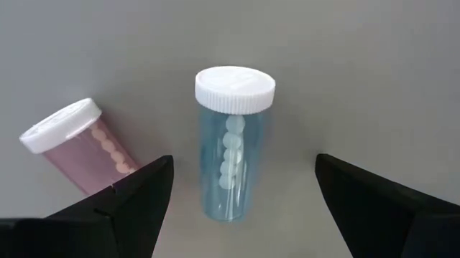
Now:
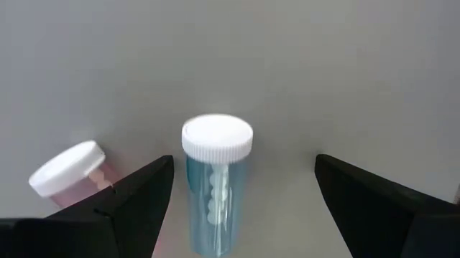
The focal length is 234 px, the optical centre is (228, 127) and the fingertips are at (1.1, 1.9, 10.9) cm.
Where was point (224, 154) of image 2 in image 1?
[243, 104]
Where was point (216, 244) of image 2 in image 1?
[228, 208]
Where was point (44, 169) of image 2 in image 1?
[37, 126]
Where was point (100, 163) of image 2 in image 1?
[98, 121]
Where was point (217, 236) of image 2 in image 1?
[229, 200]
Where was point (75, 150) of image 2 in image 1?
[70, 107]
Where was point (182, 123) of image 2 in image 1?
[195, 74]
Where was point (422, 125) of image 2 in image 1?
out of view
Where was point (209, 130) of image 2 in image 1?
[226, 78]
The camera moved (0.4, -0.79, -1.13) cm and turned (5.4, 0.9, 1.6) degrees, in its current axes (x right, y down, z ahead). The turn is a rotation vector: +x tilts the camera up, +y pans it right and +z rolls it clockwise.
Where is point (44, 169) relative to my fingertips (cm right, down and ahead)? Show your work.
Match in image 1: (37, 126)
Lens distortion: small
With the camera's turn undone = (37, 126) rotated by (-5.4, -0.9, -1.6) degrees = (30, 154)
Disparity in y = 154 − 169 = -15 px
Pixels from centre = 154 − 127 = 27 px
Depth = (focal length × move down − pixels from centre × move ahead) / disparity = (234 × (-0.79) − 27 × (-1.13)) / (-15) = (-184.86 − (-30.51)) / (-15) = -154.35 / (-15) = 10.3 cm
Right of the camera = (x − centre x) × depth / focal length = (44 − 228) × 10.3 / 234 = -8.1 cm
Down from the camera = (y − centre y) × depth / focal length = (169 − 127) × 10.3 / 234 = 1.8 cm
From the fingertips = (right, down, depth) − fingertips = (-8.1, 1.8, 10.3) − (1.1, 1.9, 10.9) = (-9.2, -0.1, -0.6) cm
Between the fingers? no
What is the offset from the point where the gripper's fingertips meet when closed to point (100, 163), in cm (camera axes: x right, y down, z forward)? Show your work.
Match in image 1: (98, 121)
Lens distortion: small
With the camera's turn undone = (98, 121) rotated by (-5.4, -0.9, -1.6) degrees = (93, 147)
Disparity in y = 147 − 163 = -16 px
Pixels from centre = 147 − 127 = 20 px
Depth = (focal length × move down − pixels from centre × move ahead) / disparity = (234 × (-0.79) − 20 × (-1.13)) / (-16) = (-184.86 − (-22.6)) / (-16) = -162.26 / (-16) = 10.1 cm
Right of the camera = (x − centre x) × depth / focal length = (100 − 228) × 10.1 / 234 = -5.5 cm
Down from the camera = (y − centre y) × depth / focal length = (163 − 127) × 10.1 / 234 = 1.6 cm
From the fingertips = (right, down, depth) − fingertips = (-5.5, 1.6, 10.1) − (1.1, 1.9, 10.9) = (-6.6, -0.3, -0.8) cm
Between the fingers? no
